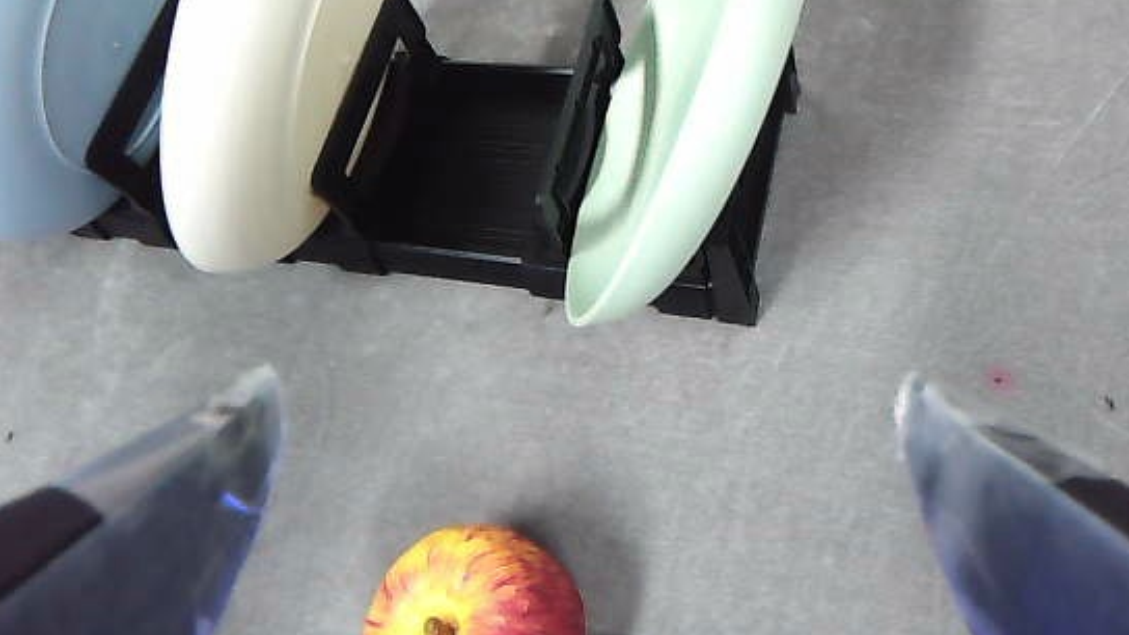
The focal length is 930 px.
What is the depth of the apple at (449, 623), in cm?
31.1
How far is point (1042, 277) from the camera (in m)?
0.363
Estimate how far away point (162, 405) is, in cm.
44.6
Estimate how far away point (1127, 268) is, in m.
0.356
